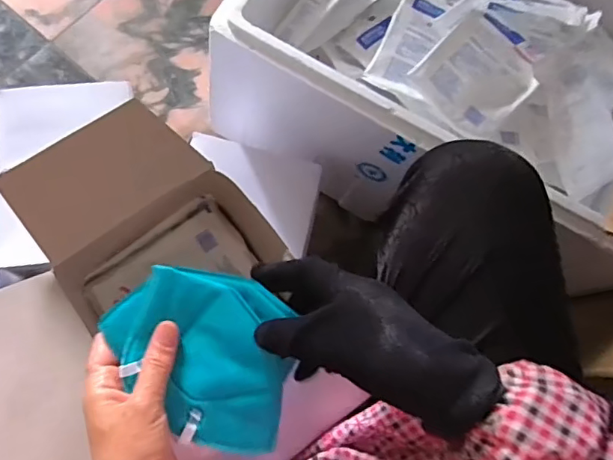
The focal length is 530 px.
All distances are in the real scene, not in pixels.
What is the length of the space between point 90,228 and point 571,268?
57.7cm

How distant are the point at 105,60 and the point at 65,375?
2.165 ft

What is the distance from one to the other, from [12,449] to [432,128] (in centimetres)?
52.5

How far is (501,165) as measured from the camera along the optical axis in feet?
1.501

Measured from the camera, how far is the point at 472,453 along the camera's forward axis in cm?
34.9

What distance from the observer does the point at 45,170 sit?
17.61 inches

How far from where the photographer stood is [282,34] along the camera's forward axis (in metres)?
0.785

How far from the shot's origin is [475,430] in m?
0.338

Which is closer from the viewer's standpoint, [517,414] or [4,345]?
[517,414]

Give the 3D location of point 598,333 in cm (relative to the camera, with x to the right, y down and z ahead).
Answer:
(35.2, 12.5, 74.4)

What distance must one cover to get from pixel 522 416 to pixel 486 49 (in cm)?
50.6

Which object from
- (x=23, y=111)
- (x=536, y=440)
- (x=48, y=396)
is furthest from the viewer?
(x=23, y=111)

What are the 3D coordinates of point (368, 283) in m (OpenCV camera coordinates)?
(0.039, 0.036, 0.379)

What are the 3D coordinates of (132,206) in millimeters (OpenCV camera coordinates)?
(-174, -24, 500)

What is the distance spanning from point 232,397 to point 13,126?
0.528 m

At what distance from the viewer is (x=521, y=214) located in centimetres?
46.3

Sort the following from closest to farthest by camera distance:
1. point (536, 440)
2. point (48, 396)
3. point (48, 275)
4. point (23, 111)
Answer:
point (536, 440) < point (48, 396) < point (48, 275) < point (23, 111)

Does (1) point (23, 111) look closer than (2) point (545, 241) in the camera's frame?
No

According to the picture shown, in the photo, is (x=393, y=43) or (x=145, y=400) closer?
(x=145, y=400)

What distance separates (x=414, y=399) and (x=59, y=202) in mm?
342

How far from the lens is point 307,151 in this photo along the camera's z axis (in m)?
0.757

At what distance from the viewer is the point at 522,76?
0.695 metres

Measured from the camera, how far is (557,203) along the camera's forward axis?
65.1 centimetres
